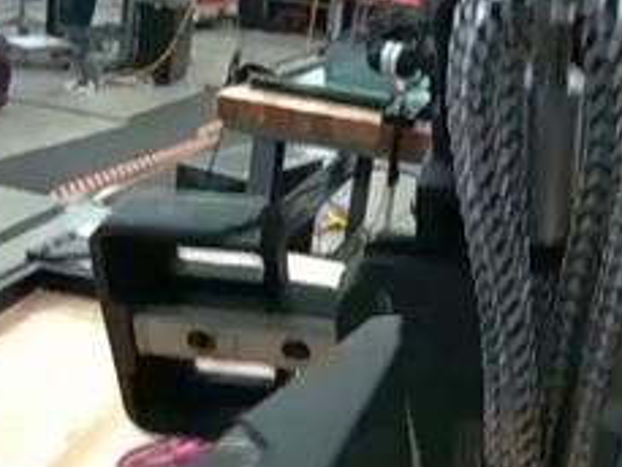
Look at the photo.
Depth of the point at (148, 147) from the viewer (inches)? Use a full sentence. Relative to the camera, the point at (148, 147) sits at a depth of 181.4in.
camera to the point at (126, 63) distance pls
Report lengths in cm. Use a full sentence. The camera sees the point at (126, 63) at a depth of 560.3cm.
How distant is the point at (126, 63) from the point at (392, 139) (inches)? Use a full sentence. distance from the point at (392, 139) to the point at (126, 63) is roughly 162.7in
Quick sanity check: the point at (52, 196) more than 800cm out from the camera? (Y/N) N
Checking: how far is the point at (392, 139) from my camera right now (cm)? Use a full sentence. The estimated depth of the point at (392, 139) from the camera is 175.4cm.
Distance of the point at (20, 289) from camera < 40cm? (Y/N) N
